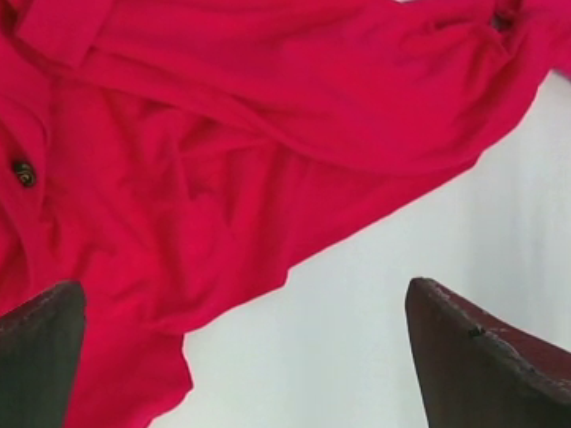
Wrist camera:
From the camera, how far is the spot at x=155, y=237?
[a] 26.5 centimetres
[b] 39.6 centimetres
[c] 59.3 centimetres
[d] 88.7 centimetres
[b] 39.6 centimetres
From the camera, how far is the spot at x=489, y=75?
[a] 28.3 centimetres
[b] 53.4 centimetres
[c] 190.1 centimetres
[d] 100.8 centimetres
[b] 53.4 centimetres
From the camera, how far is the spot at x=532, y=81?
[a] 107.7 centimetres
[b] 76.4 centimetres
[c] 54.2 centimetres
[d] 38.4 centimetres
[c] 54.2 centimetres
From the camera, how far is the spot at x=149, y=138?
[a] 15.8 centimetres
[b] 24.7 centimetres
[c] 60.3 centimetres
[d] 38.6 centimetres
[d] 38.6 centimetres
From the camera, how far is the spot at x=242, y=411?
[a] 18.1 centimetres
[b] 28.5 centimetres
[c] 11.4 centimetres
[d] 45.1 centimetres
[d] 45.1 centimetres
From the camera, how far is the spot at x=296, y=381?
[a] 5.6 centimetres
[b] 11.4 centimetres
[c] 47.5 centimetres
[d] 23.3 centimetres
[c] 47.5 centimetres
